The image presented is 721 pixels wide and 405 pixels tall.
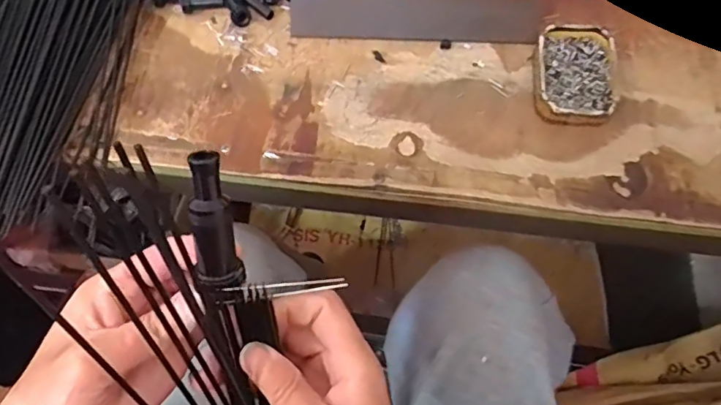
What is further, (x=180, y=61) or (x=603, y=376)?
(x=603, y=376)

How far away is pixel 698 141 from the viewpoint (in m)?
0.406

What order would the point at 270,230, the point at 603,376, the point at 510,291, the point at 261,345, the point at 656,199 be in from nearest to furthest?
1. the point at 261,345
2. the point at 656,199
3. the point at 510,291
4. the point at 603,376
5. the point at 270,230

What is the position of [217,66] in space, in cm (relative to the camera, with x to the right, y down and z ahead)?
(-12.6, -12.0, 46.2)

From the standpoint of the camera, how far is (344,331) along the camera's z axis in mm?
273

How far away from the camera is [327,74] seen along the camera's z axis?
455 mm

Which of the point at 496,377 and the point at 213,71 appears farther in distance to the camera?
the point at 213,71

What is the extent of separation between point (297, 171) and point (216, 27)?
0.573ft

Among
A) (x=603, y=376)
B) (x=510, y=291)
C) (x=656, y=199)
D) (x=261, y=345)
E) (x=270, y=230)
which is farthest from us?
(x=270, y=230)

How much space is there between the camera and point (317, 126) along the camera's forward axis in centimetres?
43.1

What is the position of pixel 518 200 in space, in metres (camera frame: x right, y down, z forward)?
(0.119, -0.001, 0.395)

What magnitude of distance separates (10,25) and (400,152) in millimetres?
351

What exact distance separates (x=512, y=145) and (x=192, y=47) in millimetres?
294

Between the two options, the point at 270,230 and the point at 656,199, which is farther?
the point at 270,230

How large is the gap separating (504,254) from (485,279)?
0.038 m

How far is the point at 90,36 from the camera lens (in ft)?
1.473

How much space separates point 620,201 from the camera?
388mm

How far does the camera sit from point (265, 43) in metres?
0.473

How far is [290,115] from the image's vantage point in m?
0.437

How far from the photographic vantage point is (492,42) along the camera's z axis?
460 millimetres

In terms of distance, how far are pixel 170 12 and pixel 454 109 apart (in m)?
0.283

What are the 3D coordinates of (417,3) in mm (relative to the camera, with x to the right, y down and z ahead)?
(51, -178, 466)

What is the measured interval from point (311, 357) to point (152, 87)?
290mm
